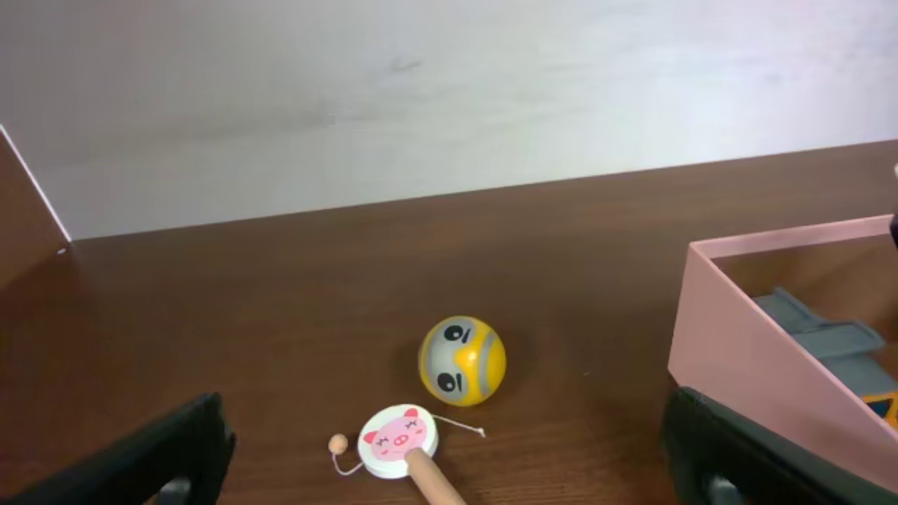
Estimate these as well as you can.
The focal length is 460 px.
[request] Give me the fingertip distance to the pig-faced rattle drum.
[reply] 8.1 inches
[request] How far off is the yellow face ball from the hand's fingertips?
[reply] 7.4 inches
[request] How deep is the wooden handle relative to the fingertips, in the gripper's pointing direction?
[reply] 3.9 inches
